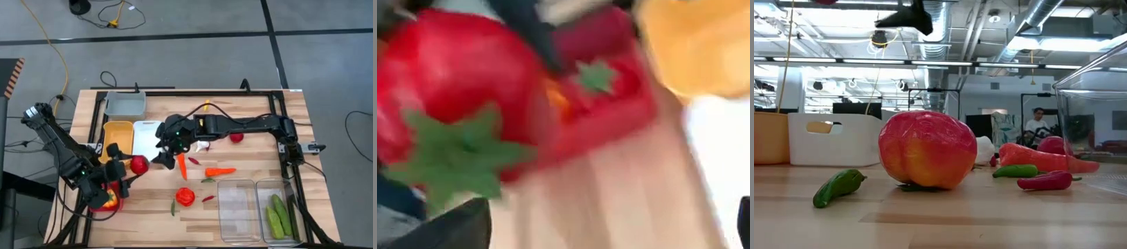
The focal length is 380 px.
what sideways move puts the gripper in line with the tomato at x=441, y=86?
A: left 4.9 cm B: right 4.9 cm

A

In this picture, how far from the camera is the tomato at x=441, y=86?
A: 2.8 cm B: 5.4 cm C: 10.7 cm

C

